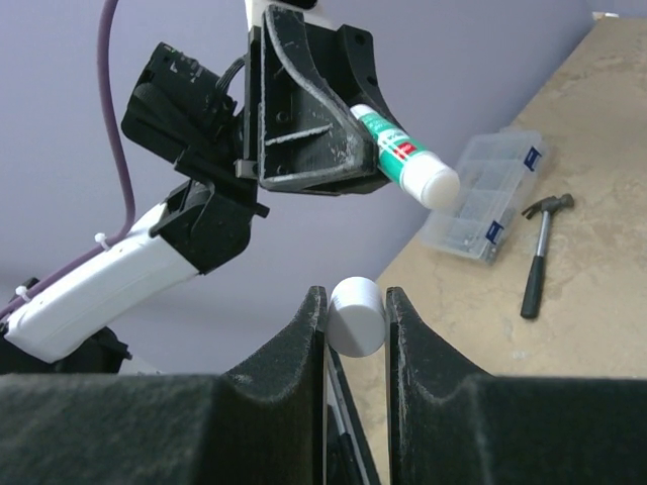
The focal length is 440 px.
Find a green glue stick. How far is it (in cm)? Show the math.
Position in the image: (413, 167)
Edges: (385, 175), (414, 139)
Apparent size = sqrt((414 - 385)^2 + (175 - 139)^2) = 46 px
Physical size: about 1.9 cm
Distance from the camera = focal length * physical size / apparent size = 440 * 1.9 / 46 = 18.2 cm
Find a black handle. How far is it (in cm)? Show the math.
Position in the image: (530, 312)
Edges: (528, 319), (541, 255)
Apparent size = sqrt((541 - 528)^2 + (319 - 255)^2) = 65 px
Physical size: about 8.2 cm
Distance from the camera = focal length * physical size / apparent size = 440 * 8.2 / 65 = 55.5 cm
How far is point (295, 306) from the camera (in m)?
0.85
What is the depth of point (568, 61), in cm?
69.8
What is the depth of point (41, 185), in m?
0.63
